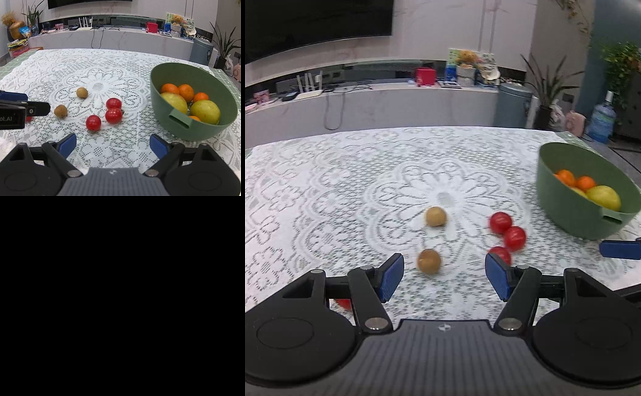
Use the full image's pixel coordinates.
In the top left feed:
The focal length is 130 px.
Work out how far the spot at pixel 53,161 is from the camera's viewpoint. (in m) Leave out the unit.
0.060
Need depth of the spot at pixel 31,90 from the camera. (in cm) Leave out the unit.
32.1
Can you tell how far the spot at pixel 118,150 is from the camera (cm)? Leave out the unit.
20.5
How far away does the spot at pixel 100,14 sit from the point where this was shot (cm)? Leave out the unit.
152.6
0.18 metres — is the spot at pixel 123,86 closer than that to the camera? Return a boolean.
false
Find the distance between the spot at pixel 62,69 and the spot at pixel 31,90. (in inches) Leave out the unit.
5.5
